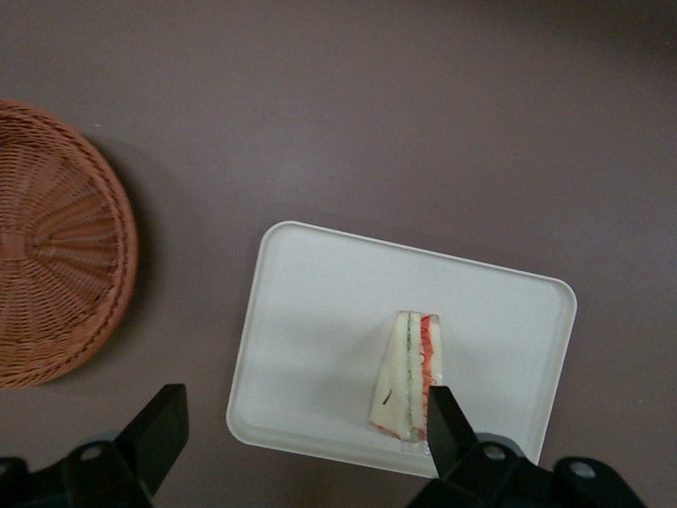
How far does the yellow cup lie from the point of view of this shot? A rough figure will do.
There isn't a yellow cup in this view.
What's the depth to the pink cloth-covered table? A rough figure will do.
I can't answer that: there isn't a pink cloth-covered table in the photo.
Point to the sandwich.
(407, 373)
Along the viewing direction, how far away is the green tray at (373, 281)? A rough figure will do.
I don't see a green tray.
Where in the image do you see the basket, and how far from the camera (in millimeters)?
(53, 286), 452 mm
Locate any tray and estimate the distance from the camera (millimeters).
(317, 318), 478 mm
